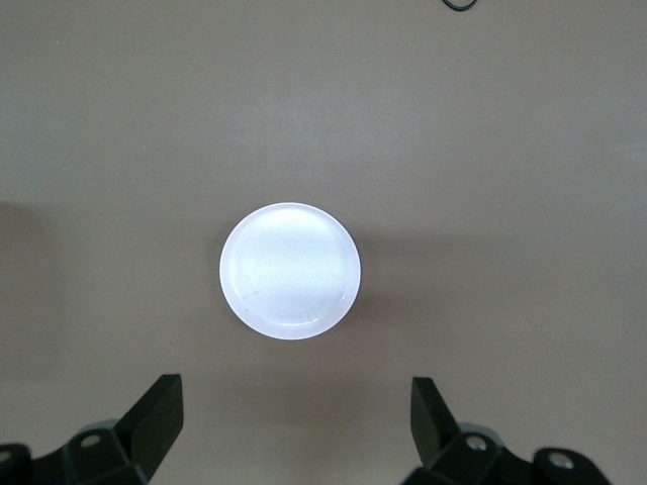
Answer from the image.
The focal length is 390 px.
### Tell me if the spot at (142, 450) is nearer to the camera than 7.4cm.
No.

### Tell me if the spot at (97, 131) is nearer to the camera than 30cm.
No.

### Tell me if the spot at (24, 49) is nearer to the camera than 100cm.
Yes.

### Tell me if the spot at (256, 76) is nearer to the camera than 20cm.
No.

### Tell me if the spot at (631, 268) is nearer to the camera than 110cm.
Yes.

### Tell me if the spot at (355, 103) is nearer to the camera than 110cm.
Yes.

